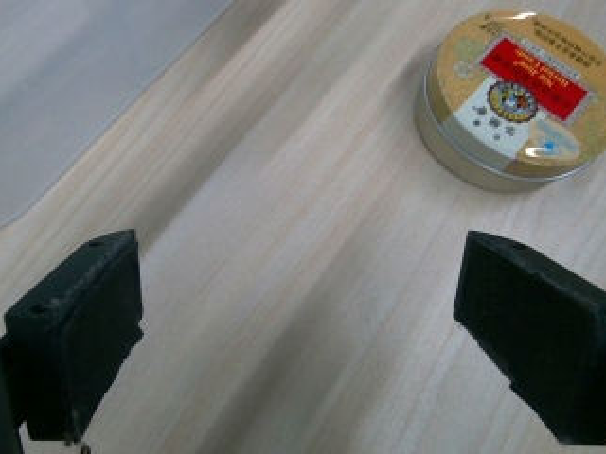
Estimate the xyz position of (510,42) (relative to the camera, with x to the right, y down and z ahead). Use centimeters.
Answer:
(7.8, -7.0, 16.4)

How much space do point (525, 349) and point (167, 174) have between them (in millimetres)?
126

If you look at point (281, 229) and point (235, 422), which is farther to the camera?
point (281, 229)

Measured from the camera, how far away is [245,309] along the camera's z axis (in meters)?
0.142

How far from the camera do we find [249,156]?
6.33 inches

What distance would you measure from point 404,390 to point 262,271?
0.205 feet

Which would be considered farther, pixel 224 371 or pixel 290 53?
pixel 290 53

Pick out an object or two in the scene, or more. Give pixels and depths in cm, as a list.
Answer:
- pale panel (0,95): 15.5 cm

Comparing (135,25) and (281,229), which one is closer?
(281,229)

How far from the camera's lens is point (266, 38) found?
18.0 cm

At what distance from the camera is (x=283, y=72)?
175 mm

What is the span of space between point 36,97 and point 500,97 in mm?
179

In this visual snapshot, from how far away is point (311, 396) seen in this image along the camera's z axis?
137 millimetres

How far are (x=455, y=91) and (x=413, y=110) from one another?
25 millimetres

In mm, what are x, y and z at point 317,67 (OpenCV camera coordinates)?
(6, -69, 178)

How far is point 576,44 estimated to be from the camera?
0.549 ft

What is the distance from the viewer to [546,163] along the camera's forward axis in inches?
5.81

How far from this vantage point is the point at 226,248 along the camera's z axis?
14.8cm
